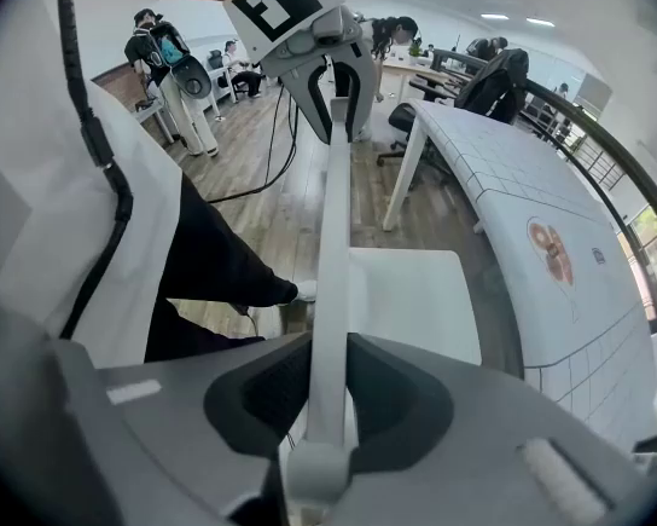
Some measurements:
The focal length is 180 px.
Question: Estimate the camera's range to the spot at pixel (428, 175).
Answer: approximately 138 cm

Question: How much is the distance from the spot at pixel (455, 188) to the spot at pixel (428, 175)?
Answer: approximately 27 cm

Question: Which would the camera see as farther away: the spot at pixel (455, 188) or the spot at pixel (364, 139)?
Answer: the spot at pixel (364, 139)

